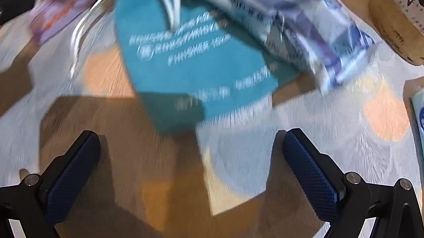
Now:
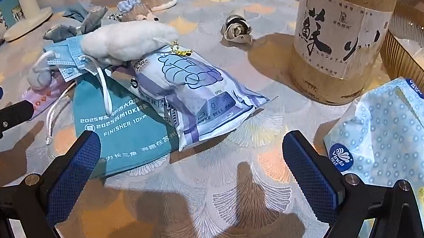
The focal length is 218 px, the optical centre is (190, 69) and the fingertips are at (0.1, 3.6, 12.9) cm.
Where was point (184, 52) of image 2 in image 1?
out of view
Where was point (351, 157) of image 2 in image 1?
out of view
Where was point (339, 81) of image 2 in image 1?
out of view
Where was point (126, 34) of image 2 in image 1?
out of view
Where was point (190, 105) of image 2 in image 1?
[325, 29]
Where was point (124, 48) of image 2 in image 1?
out of view
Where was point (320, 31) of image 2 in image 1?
out of view
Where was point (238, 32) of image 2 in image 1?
out of view
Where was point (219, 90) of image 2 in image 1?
[349, 17]
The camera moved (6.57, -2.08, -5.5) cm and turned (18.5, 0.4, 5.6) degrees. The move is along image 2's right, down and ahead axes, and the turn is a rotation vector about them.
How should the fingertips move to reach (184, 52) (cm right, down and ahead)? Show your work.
Match in image 1: out of view, so can't triangulate
Estimated depth ≈ 18.7 cm
Right of the camera = (x - centre x) · depth / focal length = (184 - 190) · 18.7 / 218 = -0.5 cm
Down from the camera = (y - centre y) · depth / focal length = (52 - 69) · 18.7 / 218 = -1.5 cm
Offset = (right, down, depth) - fingertips = (-0.5, -1.5, 18.7) - (0.1, 3.6, 12.9) = (-0.6, -5.1, 5.8) cm
Between the fingers? no
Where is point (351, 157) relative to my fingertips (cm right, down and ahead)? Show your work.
Match in image 1: out of view, so can't triangulate
Estimated depth ≈ 11.2 cm
Right of the camera ≈ 11.3 cm
Down from the camera ≈ 6.1 cm
Offset = (right, down, depth) - fingertips = (11.3, 6.1, 11.2) - (0.1, 3.6, 12.9) = (11.2, 2.5, -1.7) cm
Between the fingers? no
